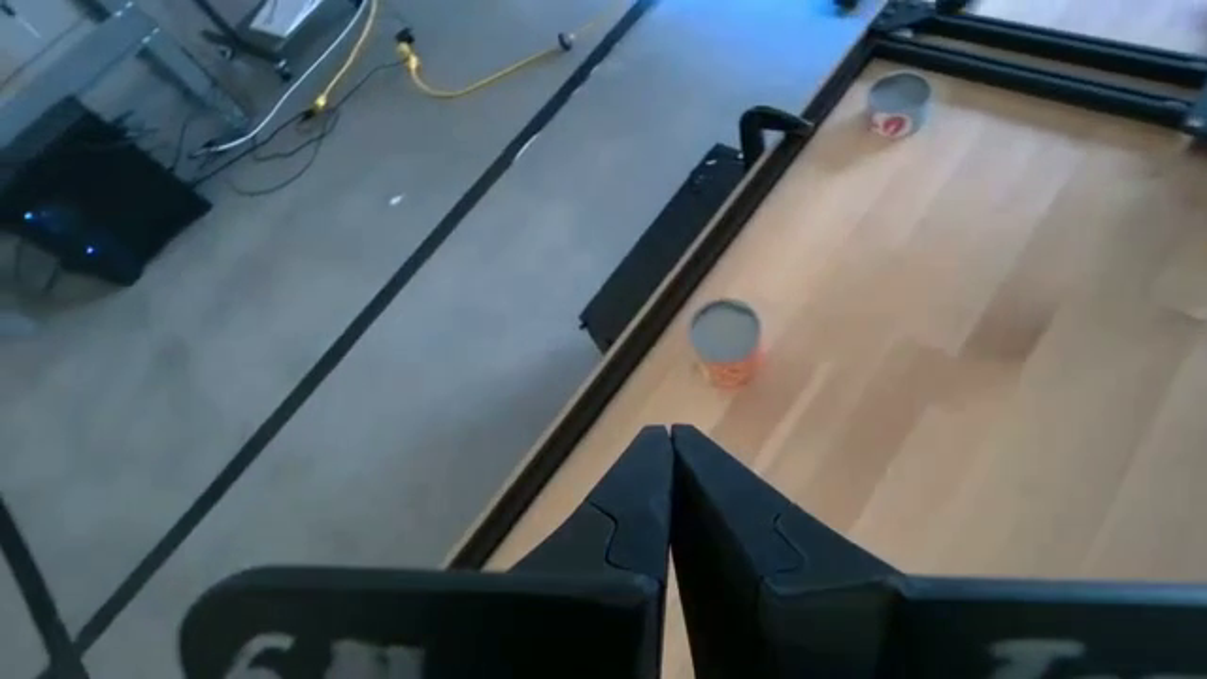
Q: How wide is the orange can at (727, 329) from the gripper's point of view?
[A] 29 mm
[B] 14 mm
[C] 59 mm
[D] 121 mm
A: [C]
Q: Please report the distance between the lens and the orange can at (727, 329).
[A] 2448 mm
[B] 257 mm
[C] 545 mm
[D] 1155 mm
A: [C]
